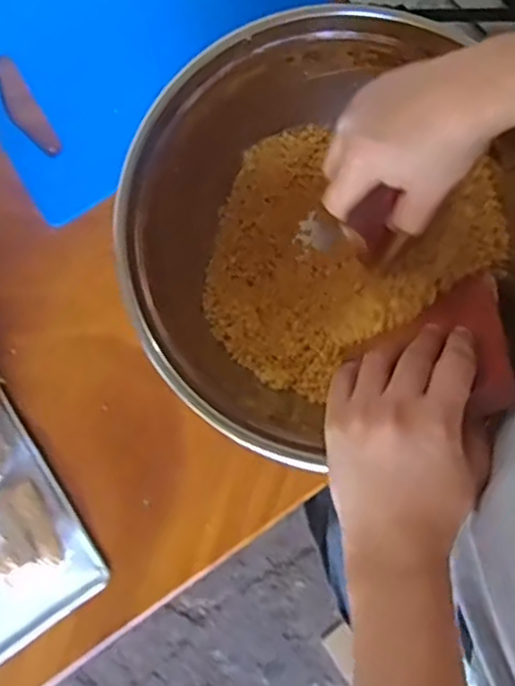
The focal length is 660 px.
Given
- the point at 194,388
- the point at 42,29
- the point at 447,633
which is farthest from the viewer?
the point at 42,29

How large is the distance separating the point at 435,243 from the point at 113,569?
1.254 ft

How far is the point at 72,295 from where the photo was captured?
0.620 metres

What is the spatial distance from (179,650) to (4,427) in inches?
35.92

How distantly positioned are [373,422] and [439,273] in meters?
0.164

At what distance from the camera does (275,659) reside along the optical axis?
1.380 m

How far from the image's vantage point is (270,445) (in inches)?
17.48

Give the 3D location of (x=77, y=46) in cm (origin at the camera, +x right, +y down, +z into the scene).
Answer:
(-17.7, -28.8, 59.9)

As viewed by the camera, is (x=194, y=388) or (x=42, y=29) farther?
(x=42, y=29)

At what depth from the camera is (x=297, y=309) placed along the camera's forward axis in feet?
1.876

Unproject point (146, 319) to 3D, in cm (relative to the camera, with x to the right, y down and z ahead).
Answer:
(-7.4, -1.9, 44.9)

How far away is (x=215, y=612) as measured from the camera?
1.378 meters

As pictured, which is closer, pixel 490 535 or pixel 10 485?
pixel 490 535

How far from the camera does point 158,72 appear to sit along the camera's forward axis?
61.6 cm

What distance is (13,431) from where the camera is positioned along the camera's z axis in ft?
1.996

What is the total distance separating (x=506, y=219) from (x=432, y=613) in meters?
0.301

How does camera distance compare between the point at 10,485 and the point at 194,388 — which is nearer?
the point at 194,388

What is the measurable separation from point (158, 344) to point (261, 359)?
12.1 centimetres

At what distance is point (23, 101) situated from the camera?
1.969ft

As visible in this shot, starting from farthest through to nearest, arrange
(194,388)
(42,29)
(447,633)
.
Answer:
(42,29), (194,388), (447,633)

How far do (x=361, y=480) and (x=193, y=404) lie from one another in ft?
0.380

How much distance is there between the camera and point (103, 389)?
610 millimetres

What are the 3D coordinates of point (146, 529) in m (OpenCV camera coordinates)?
(-0.093, 0.148, 0.610)
